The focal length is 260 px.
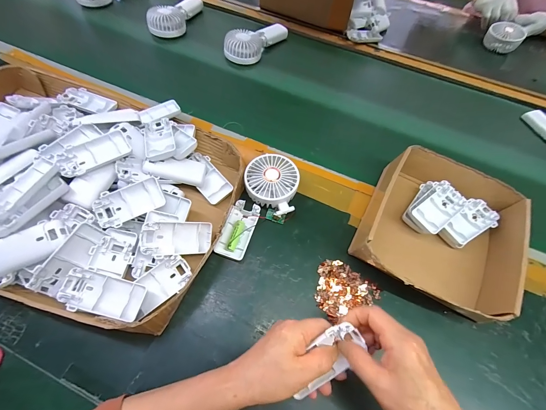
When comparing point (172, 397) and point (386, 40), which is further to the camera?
point (386, 40)

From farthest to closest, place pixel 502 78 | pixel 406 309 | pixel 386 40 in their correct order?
pixel 386 40, pixel 502 78, pixel 406 309

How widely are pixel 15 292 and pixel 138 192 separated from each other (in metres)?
0.190

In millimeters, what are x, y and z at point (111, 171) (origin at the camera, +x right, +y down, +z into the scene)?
(-238, -50, 382)

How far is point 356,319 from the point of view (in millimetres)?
276

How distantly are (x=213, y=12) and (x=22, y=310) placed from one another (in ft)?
2.568

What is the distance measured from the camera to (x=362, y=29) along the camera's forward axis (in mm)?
690

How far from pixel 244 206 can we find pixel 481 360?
39.1cm

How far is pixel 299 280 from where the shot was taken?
0.380 meters

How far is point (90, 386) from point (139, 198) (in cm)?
23.6

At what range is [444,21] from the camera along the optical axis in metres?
0.825

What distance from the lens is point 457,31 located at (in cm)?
80.7

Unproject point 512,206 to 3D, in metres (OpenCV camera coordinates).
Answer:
(0.366, 0.002, 0.397)

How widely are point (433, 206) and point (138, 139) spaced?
0.479 meters

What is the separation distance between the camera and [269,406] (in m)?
0.301

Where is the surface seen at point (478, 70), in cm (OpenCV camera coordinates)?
(61.8, -40.6, 78.1)

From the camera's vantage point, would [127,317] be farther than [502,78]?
No

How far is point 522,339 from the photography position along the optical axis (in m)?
0.351

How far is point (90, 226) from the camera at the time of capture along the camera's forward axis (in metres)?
0.341

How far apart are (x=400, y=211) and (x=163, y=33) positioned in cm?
67.0

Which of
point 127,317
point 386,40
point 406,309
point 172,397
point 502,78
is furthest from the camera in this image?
point 386,40

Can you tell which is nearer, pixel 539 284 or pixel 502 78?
pixel 539 284

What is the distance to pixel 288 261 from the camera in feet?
1.292
